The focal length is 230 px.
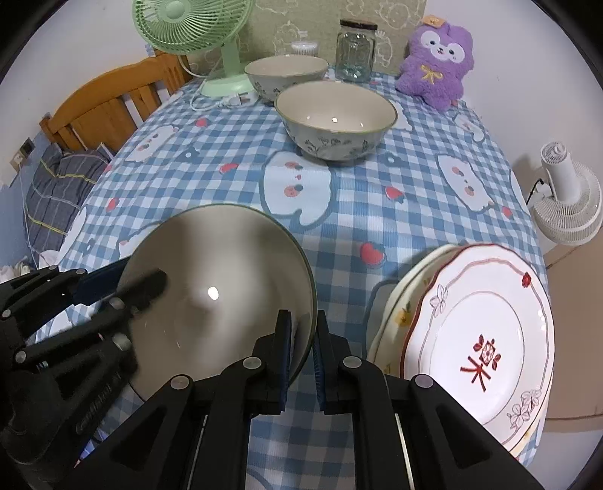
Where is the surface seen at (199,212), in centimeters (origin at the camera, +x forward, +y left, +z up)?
(13.5, 6.3, 2.9)

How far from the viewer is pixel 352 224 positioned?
0.21 meters

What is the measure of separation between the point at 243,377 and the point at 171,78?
698mm

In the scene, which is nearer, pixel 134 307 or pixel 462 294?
pixel 134 307

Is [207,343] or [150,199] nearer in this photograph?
[207,343]

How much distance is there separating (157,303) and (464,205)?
32.4cm

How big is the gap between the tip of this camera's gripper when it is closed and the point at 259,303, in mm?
32

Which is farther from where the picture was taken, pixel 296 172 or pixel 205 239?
pixel 296 172

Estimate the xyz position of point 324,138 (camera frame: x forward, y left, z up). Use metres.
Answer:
(0.184, -0.022, 0.106)

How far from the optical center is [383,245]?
0.667ft

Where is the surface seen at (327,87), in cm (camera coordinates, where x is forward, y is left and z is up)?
(22.6, -3.4, 21.0)

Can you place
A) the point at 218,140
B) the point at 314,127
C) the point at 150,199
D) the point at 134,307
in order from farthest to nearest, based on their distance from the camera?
the point at 218,140
the point at 150,199
the point at 314,127
the point at 134,307

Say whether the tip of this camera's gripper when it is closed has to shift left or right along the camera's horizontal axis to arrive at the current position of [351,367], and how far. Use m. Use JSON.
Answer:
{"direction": "right", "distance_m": 0.017}

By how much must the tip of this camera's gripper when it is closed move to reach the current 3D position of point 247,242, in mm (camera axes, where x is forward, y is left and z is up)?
(10, 33, 46)

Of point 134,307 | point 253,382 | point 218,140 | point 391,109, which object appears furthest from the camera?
point 218,140

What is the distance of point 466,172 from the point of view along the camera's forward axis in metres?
0.25

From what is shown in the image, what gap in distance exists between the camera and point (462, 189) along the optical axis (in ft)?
0.78

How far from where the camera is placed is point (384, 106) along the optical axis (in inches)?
8.07

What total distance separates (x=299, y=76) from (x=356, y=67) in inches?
7.48

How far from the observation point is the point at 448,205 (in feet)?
0.74

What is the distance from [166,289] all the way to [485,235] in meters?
0.32

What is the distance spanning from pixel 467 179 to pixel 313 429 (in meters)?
0.34

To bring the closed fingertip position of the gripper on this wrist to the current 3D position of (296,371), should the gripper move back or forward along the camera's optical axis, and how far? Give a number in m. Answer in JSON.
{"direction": "back", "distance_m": 0.032}

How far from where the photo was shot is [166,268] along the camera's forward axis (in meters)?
0.14

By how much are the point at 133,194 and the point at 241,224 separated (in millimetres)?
226

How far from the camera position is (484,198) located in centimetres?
23.2

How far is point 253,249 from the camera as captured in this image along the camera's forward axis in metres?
0.14
